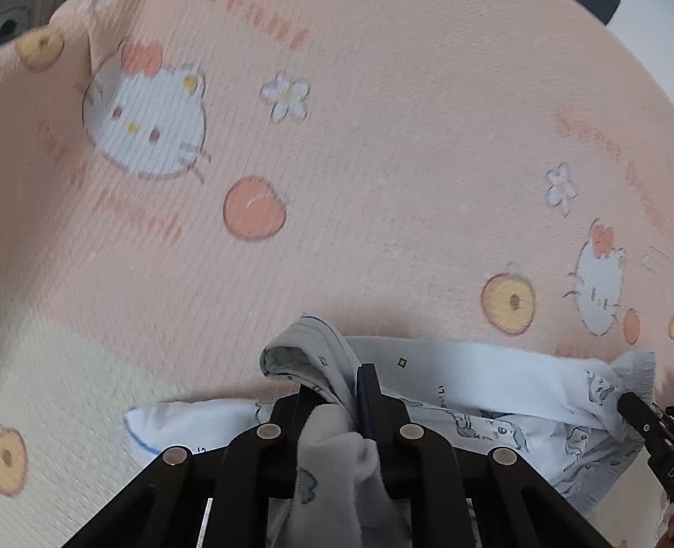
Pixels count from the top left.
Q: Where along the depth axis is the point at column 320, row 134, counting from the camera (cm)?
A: 27.2
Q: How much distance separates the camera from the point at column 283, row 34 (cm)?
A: 23.6
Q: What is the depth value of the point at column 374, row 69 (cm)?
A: 25.0
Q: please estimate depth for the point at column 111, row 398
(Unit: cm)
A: 16.9
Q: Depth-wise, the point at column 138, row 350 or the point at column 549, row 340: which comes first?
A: point at column 138, row 350
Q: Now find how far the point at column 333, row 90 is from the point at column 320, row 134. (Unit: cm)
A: 4.8
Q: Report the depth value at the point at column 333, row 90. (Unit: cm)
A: 26.0
